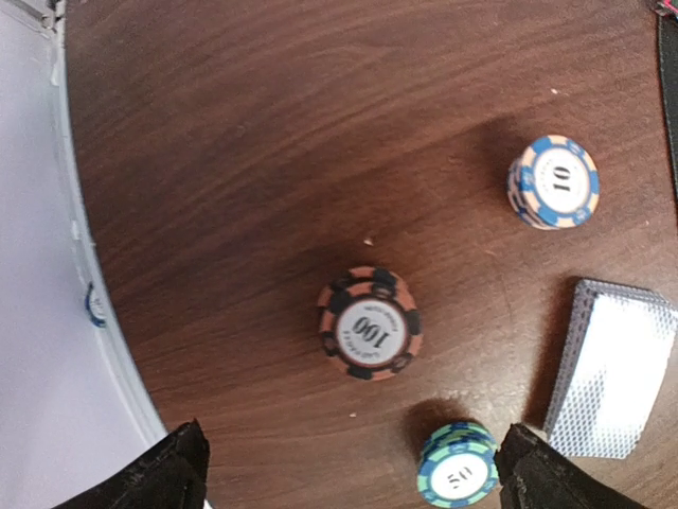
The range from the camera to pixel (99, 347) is 0.192 m.
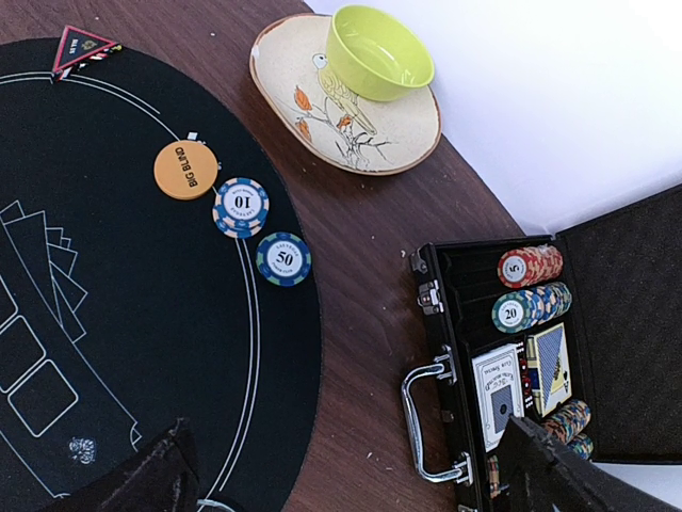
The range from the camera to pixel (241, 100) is 0.288 m.
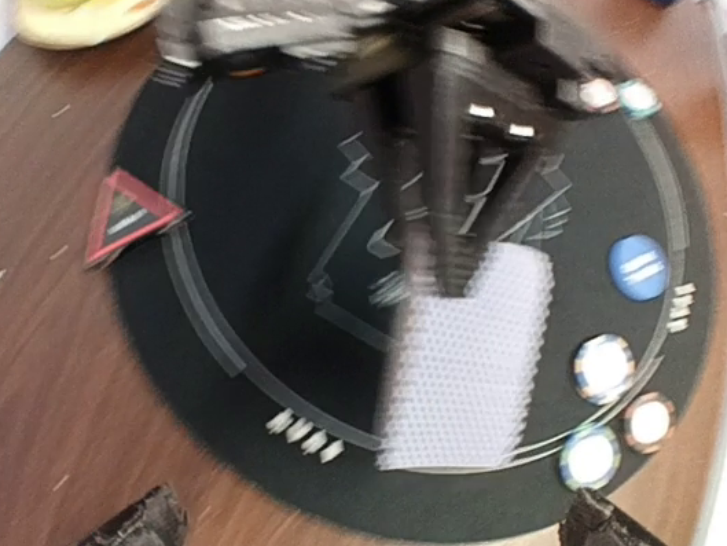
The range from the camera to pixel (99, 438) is 0.226 m.
